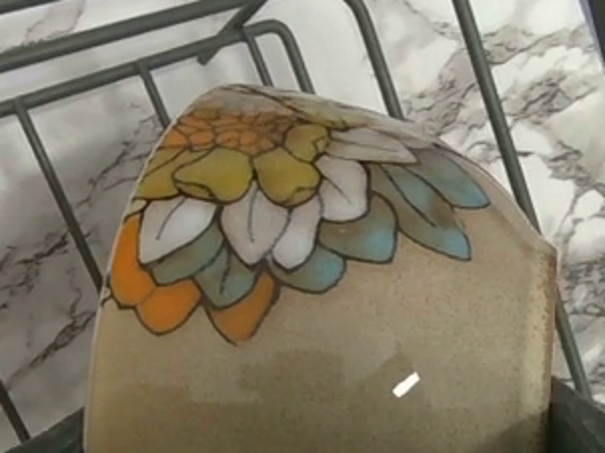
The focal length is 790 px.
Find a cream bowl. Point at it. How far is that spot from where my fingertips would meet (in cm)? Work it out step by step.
Where the fingertips would meet: at (341, 395), depth ~ 14.9 cm
Cream bowl: at (329, 447), depth ~ 10.1 cm
Forward = object depth - fingertip depth = 10.1 - 14.9 = -4.8 cm
Right of the fingertips ~ 0.0 cm
Down from the fingertips ~ 0.0 cm
Straight-line distance = sqrt(forward**2 + right**2 + down**2) = sqrt((-4.8)**2 + 0.0**2 + 0.0**2) = 4.8 cm
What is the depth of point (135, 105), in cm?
21.2
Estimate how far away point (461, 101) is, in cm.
27.2
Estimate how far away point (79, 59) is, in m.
0.204
